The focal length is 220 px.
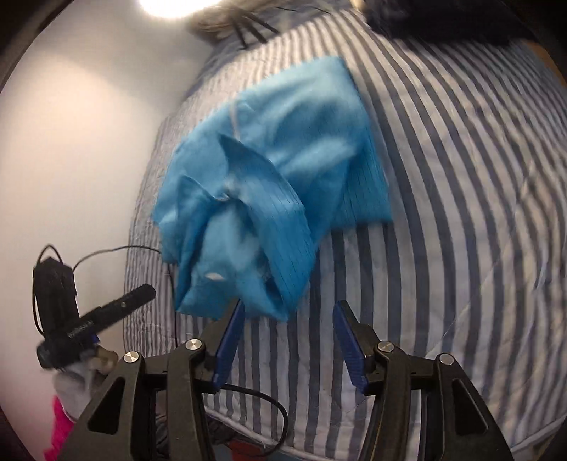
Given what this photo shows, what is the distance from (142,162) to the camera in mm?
507

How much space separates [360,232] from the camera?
0.575ft

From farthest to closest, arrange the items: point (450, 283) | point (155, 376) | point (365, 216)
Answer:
point (365, 216) > point (450, 283) > point (155, 376)

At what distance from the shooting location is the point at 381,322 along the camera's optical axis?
5.85 inches

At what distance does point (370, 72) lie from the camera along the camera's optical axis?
0.198 meters

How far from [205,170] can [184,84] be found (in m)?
0.673

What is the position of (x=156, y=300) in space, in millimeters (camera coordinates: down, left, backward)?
(94, 221, -329)

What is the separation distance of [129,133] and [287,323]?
66.2 centimetres

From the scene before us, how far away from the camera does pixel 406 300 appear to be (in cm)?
14.2

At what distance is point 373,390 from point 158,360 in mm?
82

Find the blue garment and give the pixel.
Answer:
(269, 198)

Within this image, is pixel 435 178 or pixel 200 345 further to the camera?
pixel 435 178

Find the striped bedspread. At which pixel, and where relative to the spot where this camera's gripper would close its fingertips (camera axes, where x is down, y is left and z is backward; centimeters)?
[460, 212], offset (-6.3, -13.7, 0.1)

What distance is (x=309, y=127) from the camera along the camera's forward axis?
0.182 meters

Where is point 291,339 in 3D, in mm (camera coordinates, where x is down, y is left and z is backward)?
(85, -7, -188)

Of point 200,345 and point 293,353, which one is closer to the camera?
point 200,345

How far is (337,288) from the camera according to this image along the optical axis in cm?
17.6

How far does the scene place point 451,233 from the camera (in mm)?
130

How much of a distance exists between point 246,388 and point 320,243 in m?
0.174
